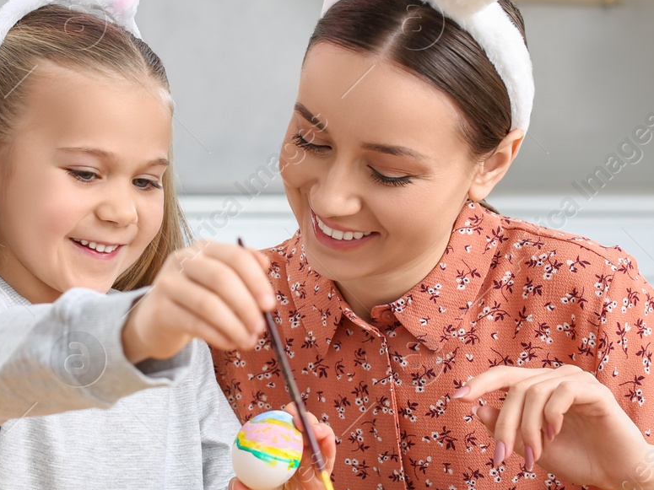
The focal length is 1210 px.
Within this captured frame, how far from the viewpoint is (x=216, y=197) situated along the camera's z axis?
9.37ft

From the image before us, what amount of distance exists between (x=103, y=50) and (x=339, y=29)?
25 centimetres

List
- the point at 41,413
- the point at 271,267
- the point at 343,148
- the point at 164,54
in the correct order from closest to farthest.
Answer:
1. the point at 41,413
2. the point at 343,148
3. the point at 271,267
4. the point at 164,54

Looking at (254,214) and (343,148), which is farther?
(254,214)

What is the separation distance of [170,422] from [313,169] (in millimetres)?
311

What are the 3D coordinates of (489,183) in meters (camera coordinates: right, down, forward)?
(0.18, -0.07, 1.37)

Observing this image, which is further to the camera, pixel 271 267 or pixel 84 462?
pixel 271 267

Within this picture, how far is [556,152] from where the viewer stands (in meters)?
3.57

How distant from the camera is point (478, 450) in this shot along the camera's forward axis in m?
1.35

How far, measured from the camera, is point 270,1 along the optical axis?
11.1 feet

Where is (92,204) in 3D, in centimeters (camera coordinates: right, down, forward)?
(-23, -4, 117)

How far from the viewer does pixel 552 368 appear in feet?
4.32

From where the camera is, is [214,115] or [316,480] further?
[214,115]

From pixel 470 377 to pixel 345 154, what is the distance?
0.99 feet

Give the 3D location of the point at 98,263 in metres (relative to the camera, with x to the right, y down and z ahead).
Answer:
(-0.23, 0.02, 1.22)

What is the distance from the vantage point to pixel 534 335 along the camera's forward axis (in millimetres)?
1365

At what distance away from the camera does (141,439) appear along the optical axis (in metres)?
1.26

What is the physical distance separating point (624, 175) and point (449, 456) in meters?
2.46

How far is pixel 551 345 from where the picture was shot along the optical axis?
1363 mm

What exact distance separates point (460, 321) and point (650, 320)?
21 centimetres

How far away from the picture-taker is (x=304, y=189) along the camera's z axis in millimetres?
1287

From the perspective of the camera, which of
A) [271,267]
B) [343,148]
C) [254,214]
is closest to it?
[343,148]

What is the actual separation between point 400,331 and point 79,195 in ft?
1.33
